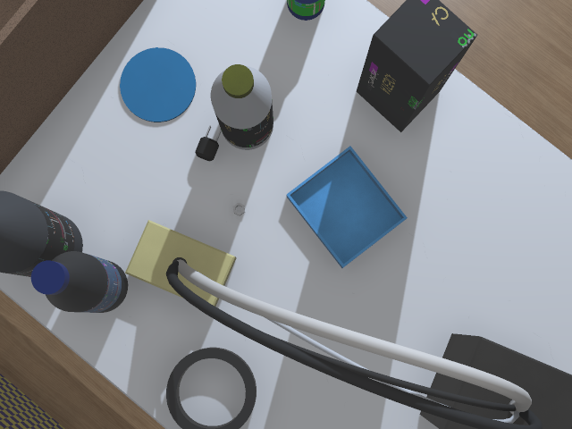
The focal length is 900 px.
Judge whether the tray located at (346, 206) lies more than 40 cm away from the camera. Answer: yes
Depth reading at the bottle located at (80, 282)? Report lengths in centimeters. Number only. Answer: 85.2
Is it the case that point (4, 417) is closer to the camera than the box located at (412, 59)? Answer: no
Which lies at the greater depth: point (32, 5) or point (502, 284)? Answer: point (502, 284)
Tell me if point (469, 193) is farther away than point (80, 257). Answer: yes
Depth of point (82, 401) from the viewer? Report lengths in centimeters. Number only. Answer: 162.0
